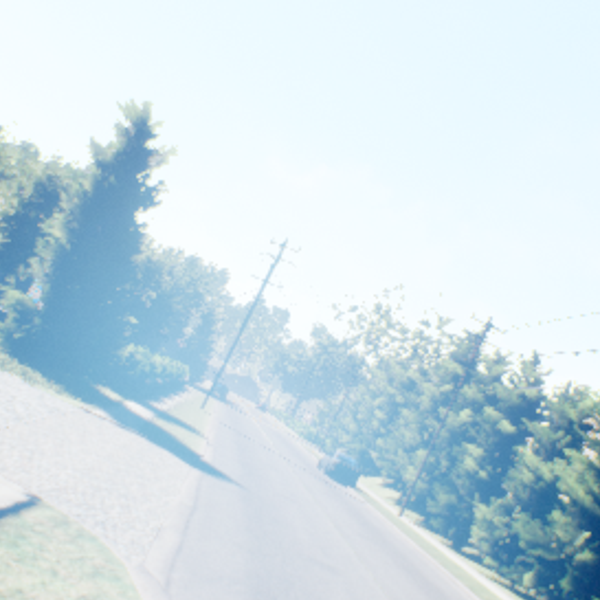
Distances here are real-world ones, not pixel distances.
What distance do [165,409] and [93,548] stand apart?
23042 mm

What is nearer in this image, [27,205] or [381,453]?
[27,205]

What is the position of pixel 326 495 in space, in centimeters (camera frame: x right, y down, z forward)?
(102, 826, 2942)

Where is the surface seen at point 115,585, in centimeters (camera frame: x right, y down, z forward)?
(-189, 291, 697)

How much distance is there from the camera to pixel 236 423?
164 feet

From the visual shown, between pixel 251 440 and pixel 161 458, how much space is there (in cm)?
2334

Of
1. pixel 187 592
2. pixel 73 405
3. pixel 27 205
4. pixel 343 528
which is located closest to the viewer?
pixel 187 592

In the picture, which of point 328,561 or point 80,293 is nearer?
point 328,561

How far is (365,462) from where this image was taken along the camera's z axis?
58848 mm

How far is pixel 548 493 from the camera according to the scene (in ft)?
96.9

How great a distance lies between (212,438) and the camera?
96.3 feet

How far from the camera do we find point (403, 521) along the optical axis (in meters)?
34.8

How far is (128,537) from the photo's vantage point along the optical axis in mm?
9117

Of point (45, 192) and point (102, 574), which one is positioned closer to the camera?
point (102, 574)

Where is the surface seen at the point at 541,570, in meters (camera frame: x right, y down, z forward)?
(8.93, 10.14, 26.54)

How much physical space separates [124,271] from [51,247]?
2597 millimetres

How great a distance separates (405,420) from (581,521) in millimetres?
27395

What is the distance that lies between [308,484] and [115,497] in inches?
808

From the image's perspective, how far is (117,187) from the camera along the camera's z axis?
24188 millimetres

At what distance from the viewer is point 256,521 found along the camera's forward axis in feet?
49.2

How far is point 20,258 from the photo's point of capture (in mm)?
30352

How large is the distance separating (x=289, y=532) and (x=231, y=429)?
1006 inches

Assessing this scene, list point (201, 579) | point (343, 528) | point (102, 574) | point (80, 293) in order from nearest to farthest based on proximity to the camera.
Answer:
point (102, 574)
point (201, 579)
point (343, 528)
point (80, 293)
